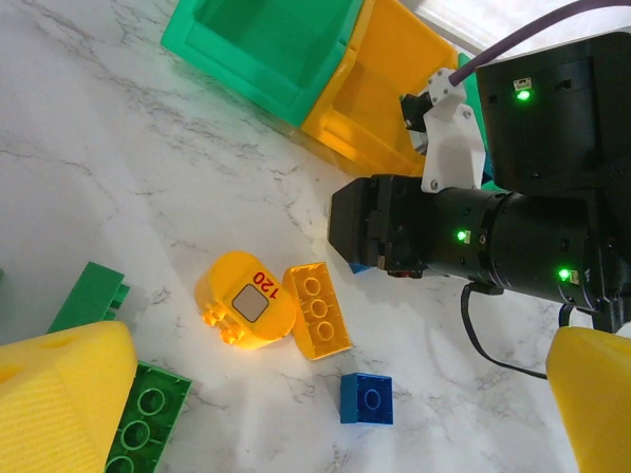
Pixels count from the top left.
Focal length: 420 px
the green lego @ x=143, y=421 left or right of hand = left
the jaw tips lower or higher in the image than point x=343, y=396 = higher
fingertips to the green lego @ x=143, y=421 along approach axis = 58 millimetres
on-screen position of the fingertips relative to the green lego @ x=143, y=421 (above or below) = above
